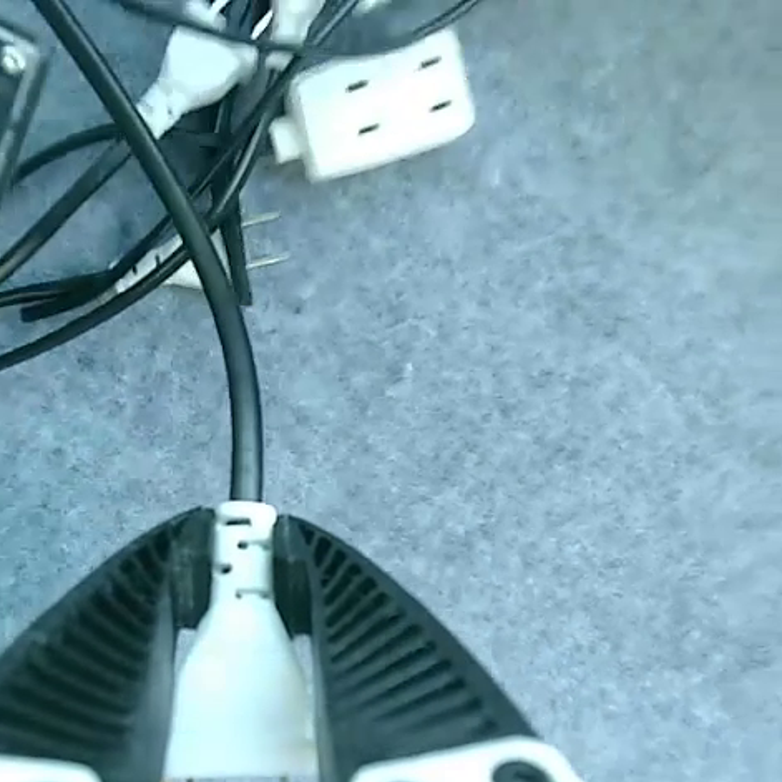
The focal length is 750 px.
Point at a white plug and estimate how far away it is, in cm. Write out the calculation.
Pixel: (362, 115)
Edge pixels: (270, 137), (467, 82)
Apparent span = sqrt((467 - 270)**2 + (137 - 82)**2) = 205 px
Actual span ~ 5.7 cm
Depth = focal length * actual span / apparent span = 750 * 5.7 / 205 = 20.9 cm
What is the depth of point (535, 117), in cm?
23.4
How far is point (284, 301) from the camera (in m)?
0.234
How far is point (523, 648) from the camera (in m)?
0.272
